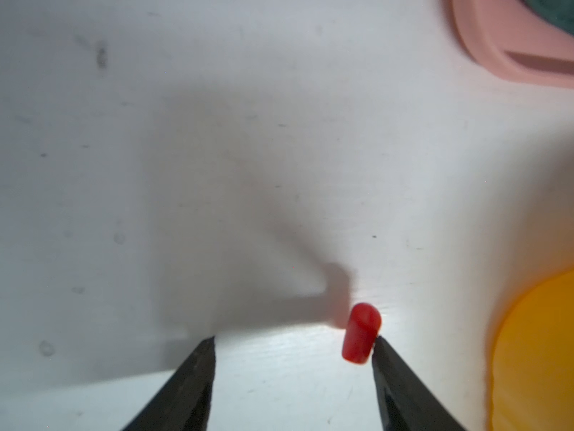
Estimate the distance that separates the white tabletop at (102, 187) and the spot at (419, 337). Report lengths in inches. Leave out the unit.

5.1

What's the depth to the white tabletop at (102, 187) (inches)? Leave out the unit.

2.8

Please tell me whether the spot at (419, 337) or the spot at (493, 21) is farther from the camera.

spot at (419, 337)

